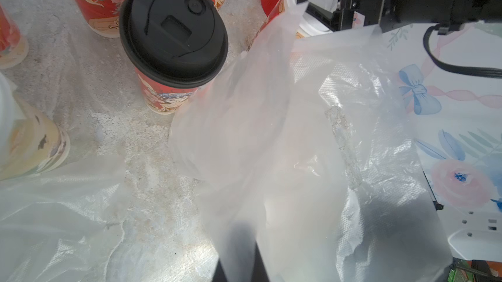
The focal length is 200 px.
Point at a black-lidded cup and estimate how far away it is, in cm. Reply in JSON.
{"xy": [172, 29], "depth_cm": 15.3}
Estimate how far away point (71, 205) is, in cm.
24.1
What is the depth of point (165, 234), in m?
0.280
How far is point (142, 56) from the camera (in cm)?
14.9
